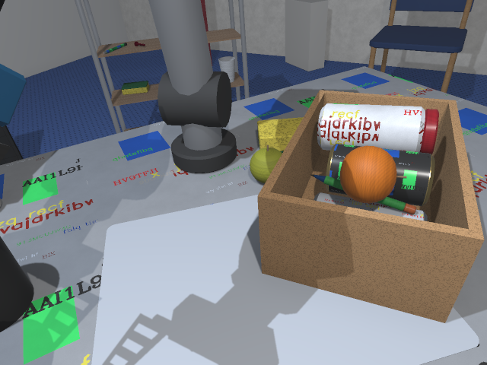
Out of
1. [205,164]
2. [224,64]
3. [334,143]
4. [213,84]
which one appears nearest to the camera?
[334,143]

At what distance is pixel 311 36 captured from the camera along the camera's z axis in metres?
2.731

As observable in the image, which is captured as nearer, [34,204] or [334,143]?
[334,143]

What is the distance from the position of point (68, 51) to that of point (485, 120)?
3904 mm

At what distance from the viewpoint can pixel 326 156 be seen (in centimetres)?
62.6

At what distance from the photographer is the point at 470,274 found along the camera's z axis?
15.85 inches

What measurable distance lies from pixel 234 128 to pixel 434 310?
1.682 ft

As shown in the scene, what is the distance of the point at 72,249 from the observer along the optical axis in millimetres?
482

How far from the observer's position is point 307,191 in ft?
1.792

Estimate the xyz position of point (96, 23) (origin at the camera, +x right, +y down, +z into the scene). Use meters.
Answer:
(-1.610, -1.743, 3.784)

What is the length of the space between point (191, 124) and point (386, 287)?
38.6cm

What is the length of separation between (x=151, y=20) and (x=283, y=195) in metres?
4.095

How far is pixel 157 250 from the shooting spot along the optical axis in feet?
1.535

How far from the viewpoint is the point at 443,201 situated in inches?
16.46

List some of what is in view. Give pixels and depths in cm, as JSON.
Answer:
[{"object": "jar", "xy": [378, 127], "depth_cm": 44.5}]

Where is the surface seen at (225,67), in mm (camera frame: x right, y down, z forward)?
(-80, -519, 1558)

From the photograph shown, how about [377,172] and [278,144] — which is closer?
[377,172]

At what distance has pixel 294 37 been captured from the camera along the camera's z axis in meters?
2.906
